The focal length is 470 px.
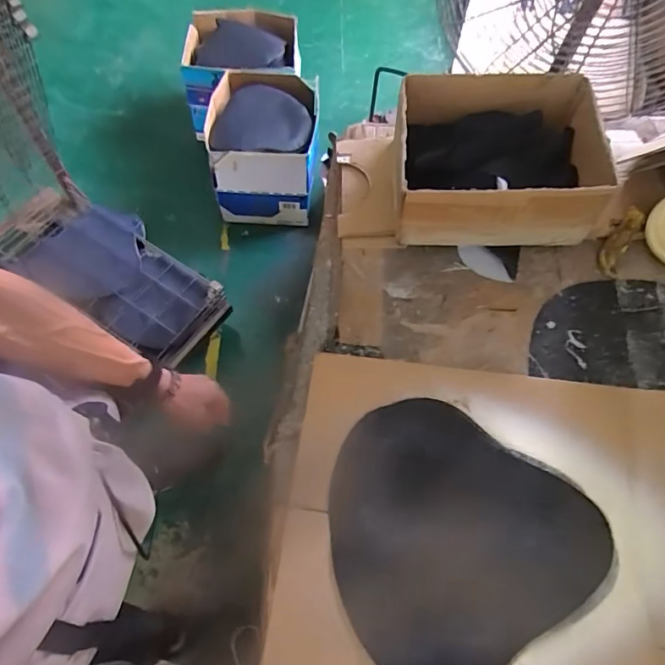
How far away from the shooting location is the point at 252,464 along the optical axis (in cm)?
149.2

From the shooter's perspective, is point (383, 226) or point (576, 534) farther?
point (383, 226)

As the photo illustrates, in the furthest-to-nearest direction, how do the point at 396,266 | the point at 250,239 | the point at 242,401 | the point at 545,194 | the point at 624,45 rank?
the point at 250,239
the point at 242,401
the point at 624,45
the point at 396,266
the point at 545,194

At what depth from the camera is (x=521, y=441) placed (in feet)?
2.325

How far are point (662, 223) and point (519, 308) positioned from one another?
0.887 ft

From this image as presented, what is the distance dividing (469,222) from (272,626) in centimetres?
65.7

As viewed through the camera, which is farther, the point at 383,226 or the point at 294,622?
the point at 383,226

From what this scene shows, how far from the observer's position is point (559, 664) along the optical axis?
0.583 metres

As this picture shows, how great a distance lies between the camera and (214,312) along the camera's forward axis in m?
1.512

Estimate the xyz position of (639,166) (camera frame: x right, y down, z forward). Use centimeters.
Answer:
(56.4, -30.6, 87.7)

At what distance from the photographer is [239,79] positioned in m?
1.798

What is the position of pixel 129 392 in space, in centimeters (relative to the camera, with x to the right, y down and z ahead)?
(-25.9, 7.6, 59.7)

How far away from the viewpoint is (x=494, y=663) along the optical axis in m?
0.579

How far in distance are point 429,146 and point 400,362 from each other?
0.394m

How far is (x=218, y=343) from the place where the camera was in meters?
1.639

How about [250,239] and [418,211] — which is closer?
[418,211]

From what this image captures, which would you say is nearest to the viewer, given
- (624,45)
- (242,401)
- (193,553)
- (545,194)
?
(545,194)

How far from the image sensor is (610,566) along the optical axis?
635mm

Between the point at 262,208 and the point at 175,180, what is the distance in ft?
1.589

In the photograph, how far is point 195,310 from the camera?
1.451 meters

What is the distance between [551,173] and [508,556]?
0.631m

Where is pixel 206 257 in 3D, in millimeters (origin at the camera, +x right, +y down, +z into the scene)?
(-491, -291, 1814)

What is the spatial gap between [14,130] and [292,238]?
93.1 centimetres
